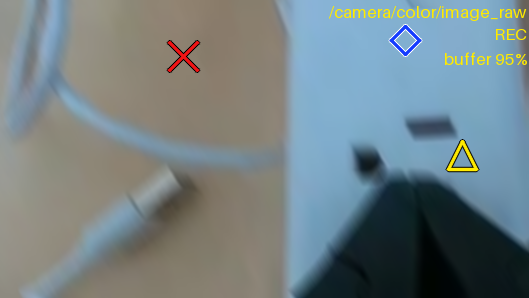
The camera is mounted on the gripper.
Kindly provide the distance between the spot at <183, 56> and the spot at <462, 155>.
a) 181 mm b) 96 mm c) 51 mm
b) 96 mm
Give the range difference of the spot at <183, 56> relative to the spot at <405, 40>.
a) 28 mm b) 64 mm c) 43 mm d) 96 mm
b) 64 mm
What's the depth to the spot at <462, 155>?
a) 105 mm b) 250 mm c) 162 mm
a) 105 mm
